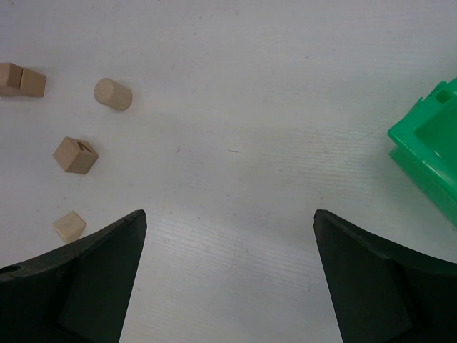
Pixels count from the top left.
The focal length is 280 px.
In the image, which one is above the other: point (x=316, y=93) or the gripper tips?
Point (x=316, y=93)
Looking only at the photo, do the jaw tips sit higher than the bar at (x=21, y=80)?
No
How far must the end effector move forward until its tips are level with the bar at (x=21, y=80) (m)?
0.242 m
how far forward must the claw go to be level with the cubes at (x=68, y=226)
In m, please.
0.082 m
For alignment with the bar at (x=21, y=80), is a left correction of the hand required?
Yes
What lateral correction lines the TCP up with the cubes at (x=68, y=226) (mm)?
193 mm to the left
